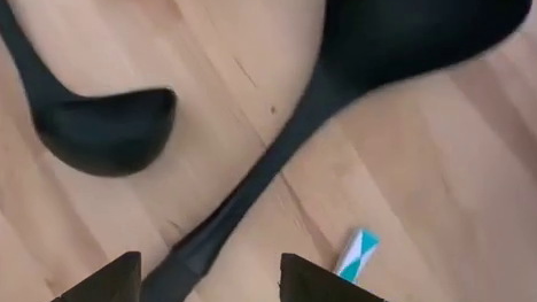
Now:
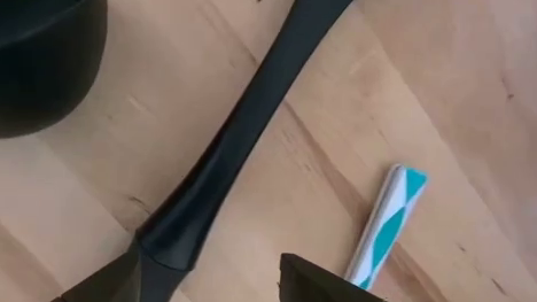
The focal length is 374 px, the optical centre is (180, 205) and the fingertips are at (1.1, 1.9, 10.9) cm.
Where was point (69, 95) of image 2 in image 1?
[145, 160]
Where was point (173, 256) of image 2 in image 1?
[194, 263]
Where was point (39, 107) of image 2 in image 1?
[127, 165]
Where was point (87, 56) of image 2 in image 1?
[162, 141]
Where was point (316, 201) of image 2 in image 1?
[299, 246]
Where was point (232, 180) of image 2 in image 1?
[239, 220]
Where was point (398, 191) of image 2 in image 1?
[356, 247]
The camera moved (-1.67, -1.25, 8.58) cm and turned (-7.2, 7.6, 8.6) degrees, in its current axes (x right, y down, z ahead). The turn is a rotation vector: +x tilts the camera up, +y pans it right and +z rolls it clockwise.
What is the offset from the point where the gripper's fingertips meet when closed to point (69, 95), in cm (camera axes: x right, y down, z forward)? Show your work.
Same point in image 1: (145, 160)
Lens distortion: small
Without the rotation = (145, 160) rotated by (7.2, -7.6, -8.6) degrees = (82, 120)
Shift in y = 120 − 95 = 25 px
Pixels from centre = 120 − 205 = -85 px
Depth = (focal length × move down − pixels from centre × move ahead) / shift = (374 × (-1.25) − (-85) × 8.58) / 25 = (-467.5 − (-729.3)) / 25 = 261.8 / 25 = 10.5 cm
Right of the camera = (x − centre x) × depth / focal length = (69 − 180) × 10.5 / 374 = -3.1 cm
Down from the camera = (y − centre y) × depth / focal length = (95 − 205) × 10.5 / 374 = -3.1 cm
From the fingertips = (right, down, depth) − fingertips = (-3.1, -3.1, 10.5) − (1.1, 1.9, 10.9) = (-4.2, -5.0, -0.4) cm
If I closed now, would that point be between the fingertips? no
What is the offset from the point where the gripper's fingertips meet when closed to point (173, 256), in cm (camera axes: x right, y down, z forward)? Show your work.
Same point in image 1: (194, 263)
Lens distortion: small
Without the rotation = (194, 263) rotated by (7.2, -7.6, -8.6) degrees = (149, 217)
Shift in y = 217 − 256 = -39 px
Pixels from centre = 217 − 205 = 12 px
Depth = (focal length × move down − pixels from centre × move ahead) / shift = (374 × (-1.25) − 12 × 8.58) / (-39) = (-467.5 − 102.96) / (-39) = -570.46 / (-39) = 14.6 cm
Right of the camera = (x − centre x) × depth / focal length = (173 − 180) × 14.6 / 374 = -0.3 cm
Down from the camera = (y − centre y) × depth / focal length = (256 − 205) × 14.6 / 374 = 2.0 cm
From the fingertips = (right, down, depth) − fingertips = (-0.3, 2.0, 14.6) − (1.1, 1.9, 10.9) = (-1.4, 0.1, 3.7) cm
If I closed now, would that point be between the fingertips? no
